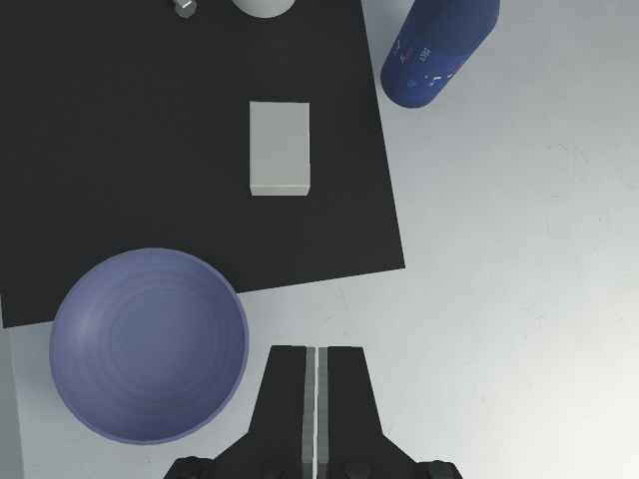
Out of the bottle near (434, 47) and the bowl near (149, 346), the one further from the camera is the bowl.
The picture puts the block near (279, 149) at a depth of 12.8in.
distance from the bottle near (434, 47) to pixel (605, 286) is roughly 10.2in
The additional distance from the camera to pixel (557, 311), beyond pixel (153, 261), is 2.0in.
The estimated distance from the block near (279, 149) to the bowl near (149, 346) is 7.1in.
